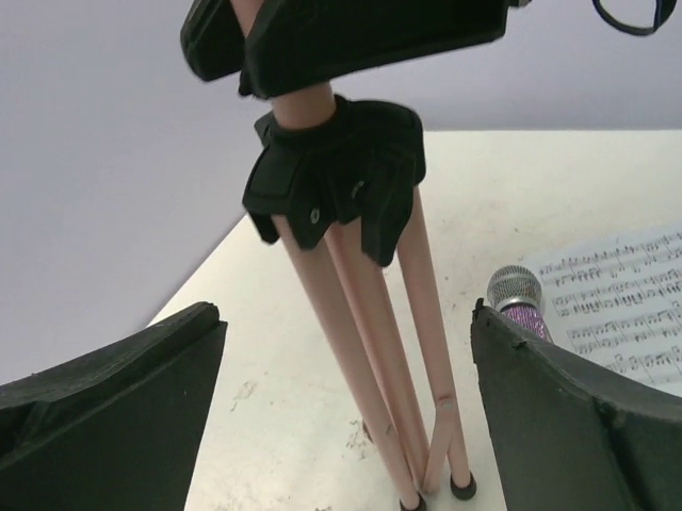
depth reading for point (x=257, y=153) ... 76 cm
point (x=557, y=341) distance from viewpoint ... 42 cm
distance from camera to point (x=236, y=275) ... 64 cm
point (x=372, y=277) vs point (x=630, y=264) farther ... point (x=630, y=264)
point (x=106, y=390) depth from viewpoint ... 8 cm
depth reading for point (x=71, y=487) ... 7 cm
